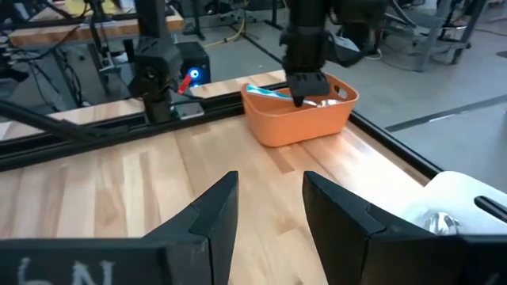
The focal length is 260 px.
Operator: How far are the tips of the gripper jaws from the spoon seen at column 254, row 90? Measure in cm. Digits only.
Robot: 42
